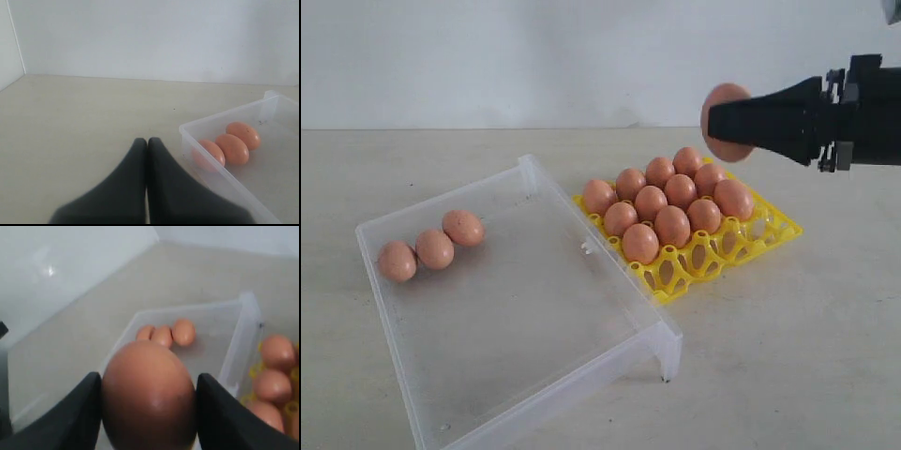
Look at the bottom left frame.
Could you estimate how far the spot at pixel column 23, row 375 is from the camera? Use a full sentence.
The spot at pixel column 23, row 375 appears at a camera distance of 73.8cm.
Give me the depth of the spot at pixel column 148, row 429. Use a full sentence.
The distance between the lens and the spot at pixel column 148, row 429 is 9.5cm.
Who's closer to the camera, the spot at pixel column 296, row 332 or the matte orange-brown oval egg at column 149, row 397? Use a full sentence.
From the camera's viewpoint, the closer of the spot at pixel column 296, row 332 and the matte orange-brown oval egg at column 149, row 397 is the matte orange-brown oval egg at column 149, row 397.
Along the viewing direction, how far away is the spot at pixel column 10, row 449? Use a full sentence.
From the viewpoint of this photo, the spot at pixel column 10, row 449 is 6.5cm away.
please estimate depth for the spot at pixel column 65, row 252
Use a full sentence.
The camera sees the spot at pixel column 65, row 252 at a depth of 86.5cm.
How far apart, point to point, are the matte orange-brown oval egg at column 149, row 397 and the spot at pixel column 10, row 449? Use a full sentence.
The distance of the matte orange-brown oval egg at column 149, row 397 from the spot at pixel column 10, row 449 is about 4.6cm.
